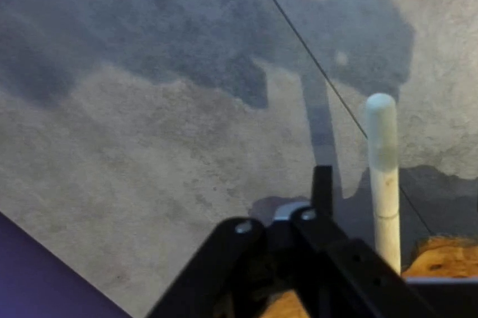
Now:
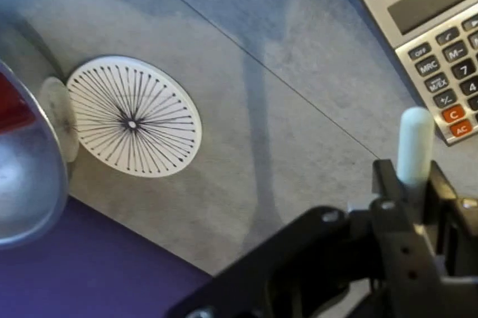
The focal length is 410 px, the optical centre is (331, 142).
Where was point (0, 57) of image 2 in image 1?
out of view
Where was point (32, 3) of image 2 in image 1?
out of view
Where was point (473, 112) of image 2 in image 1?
out of view
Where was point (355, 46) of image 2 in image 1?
out of view
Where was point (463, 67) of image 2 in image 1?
out of view
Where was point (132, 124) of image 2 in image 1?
out of view
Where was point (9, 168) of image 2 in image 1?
out of view
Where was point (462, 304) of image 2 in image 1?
on the gripper
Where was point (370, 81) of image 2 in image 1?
out of view
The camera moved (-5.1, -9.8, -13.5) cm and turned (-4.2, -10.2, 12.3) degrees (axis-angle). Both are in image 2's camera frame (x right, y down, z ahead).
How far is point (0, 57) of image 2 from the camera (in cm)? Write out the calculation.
Match in image 1: out of view, so can't triangulate
Estimated depth ≈ 22.4 cm
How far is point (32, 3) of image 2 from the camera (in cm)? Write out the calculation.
Match in image 1: out of view, so can't triangulate
Estimated depth ≈ 27.9 cm
